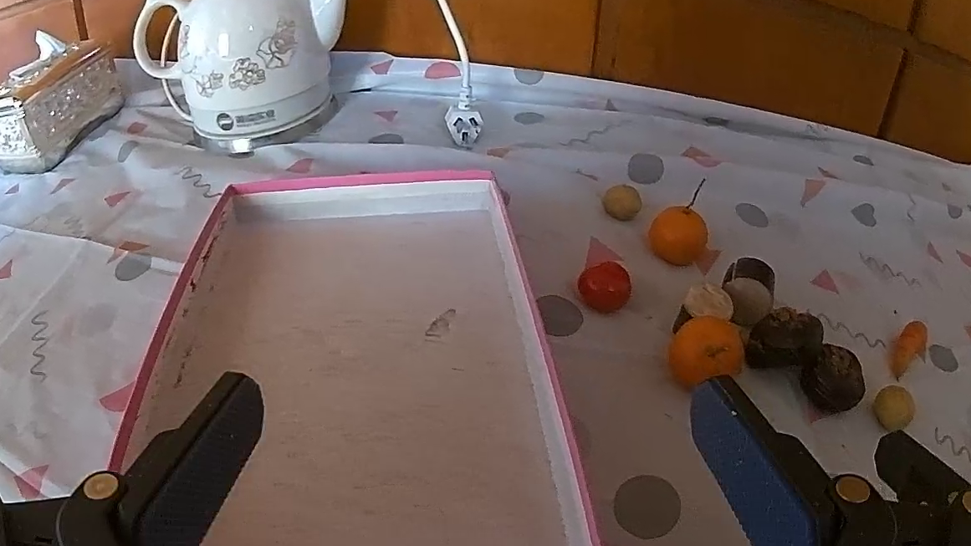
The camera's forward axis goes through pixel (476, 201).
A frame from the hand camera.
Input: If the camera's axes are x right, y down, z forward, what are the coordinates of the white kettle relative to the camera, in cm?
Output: -18.7, -16.0, 38.6
